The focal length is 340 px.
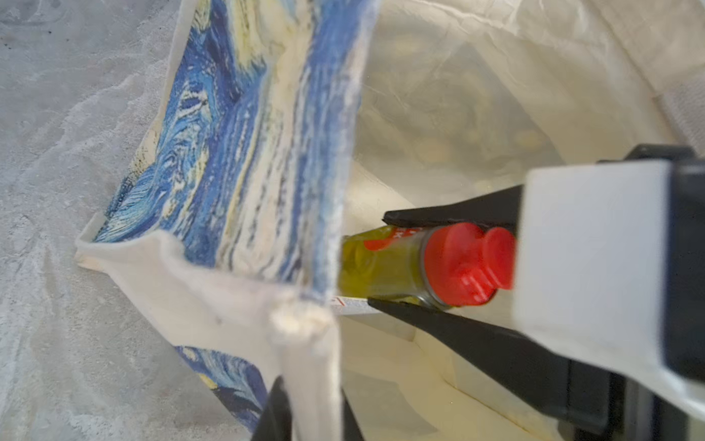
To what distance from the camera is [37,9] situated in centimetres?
25.4

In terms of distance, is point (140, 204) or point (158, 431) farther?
point (158, 431)

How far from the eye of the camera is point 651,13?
18.4cm

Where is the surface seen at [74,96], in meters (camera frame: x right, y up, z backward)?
(-0.239, 0.100, -0.257)

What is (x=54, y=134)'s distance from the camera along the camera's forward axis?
0.798 feet

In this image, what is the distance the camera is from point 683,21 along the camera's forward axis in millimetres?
182

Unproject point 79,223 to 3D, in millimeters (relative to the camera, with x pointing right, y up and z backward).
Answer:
(-214, -3, -241)

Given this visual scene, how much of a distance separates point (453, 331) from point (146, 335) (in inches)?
9.07

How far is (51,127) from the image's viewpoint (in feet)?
0.80

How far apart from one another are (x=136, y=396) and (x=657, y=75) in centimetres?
37.6

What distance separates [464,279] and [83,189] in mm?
284

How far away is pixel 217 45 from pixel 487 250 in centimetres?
13.6

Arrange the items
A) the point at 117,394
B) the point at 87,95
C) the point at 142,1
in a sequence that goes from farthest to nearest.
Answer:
1. the point at 142,1
2. the point at 87,95
3. the point at 117,394

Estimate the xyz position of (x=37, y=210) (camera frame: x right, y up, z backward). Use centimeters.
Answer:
(-23.8, 0.6, -22.8)

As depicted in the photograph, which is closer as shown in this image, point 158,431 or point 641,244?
point 641,244

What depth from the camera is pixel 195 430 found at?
25.8cm

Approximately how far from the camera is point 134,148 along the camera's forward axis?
275mm

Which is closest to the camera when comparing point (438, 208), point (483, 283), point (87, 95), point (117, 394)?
point (483, 283)

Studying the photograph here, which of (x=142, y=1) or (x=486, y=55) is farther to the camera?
(x=142, y=1)

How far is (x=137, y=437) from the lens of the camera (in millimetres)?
237

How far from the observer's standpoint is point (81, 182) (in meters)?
0.25

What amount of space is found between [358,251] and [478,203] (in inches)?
2.38

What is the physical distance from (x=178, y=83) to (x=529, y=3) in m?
0.20
